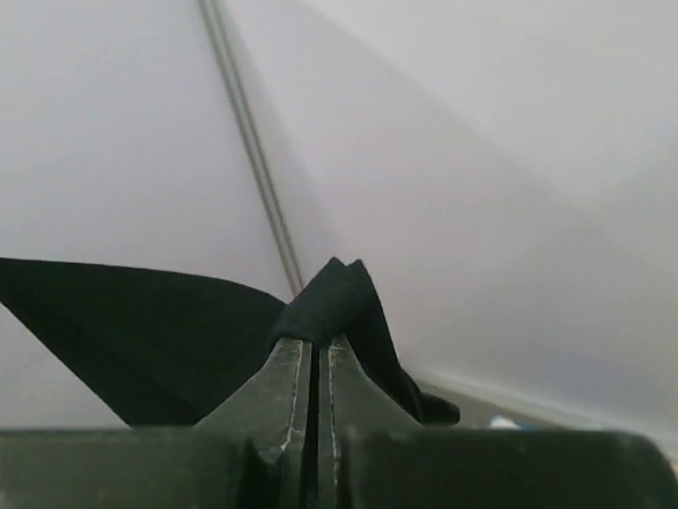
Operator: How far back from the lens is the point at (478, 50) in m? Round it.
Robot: 0.73 meters
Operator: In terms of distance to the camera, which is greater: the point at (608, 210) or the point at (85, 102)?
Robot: the point at (85, 102)
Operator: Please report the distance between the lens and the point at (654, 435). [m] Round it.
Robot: 0.83 meters
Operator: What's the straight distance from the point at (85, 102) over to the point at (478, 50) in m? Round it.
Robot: 0.60 meters
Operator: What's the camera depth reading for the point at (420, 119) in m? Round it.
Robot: 0.84 meters
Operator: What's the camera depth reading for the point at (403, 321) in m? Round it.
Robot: 1.09 meters
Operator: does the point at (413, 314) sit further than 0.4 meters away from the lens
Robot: yes
